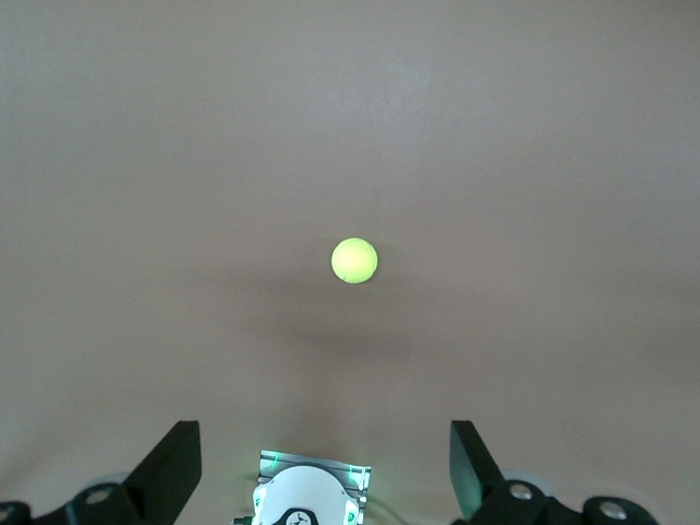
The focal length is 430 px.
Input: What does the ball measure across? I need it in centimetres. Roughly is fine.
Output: 7 centimeters
